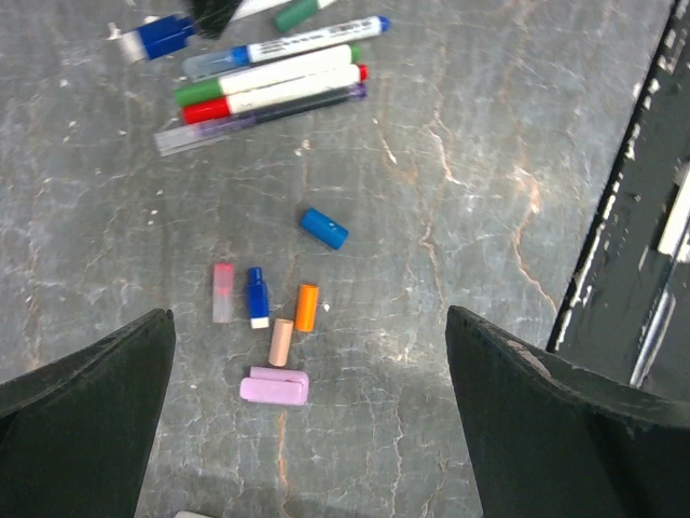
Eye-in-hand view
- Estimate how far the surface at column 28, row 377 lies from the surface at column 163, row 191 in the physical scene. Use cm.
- 23.1 centimeters
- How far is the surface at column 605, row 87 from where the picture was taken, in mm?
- 334 millimeters
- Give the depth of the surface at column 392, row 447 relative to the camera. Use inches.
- 13.2 inches
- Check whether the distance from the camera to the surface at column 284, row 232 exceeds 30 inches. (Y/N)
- N
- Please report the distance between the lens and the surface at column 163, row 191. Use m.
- 0.302 meters
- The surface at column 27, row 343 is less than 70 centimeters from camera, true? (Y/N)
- Y
